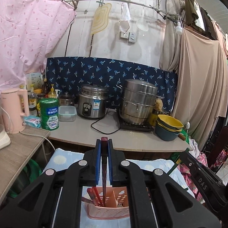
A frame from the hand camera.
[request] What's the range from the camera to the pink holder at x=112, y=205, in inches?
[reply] Approx. 8.2 in
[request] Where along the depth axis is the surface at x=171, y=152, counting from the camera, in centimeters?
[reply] Approx. 80.5 cm
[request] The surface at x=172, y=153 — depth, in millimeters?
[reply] Approx. 842 mm
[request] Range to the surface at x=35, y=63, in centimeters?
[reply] Approx. 71.7 cm
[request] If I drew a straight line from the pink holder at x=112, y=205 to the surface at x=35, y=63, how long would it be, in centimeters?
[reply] Approx. 113.5 cm
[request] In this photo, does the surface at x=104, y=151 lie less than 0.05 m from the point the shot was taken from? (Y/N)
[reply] N
